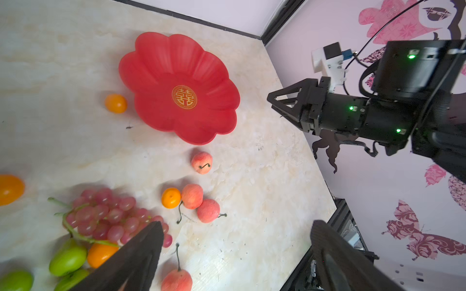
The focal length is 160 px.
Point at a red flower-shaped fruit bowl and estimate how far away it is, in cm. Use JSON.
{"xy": [187, 95], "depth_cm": 39.0}
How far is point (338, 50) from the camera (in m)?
0.279
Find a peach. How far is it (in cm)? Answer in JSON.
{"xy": [201, 162], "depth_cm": 32.2}
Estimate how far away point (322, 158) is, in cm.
68.6
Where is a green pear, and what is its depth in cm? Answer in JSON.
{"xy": [68, 260], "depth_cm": 19.4}
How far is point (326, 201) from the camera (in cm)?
57.9
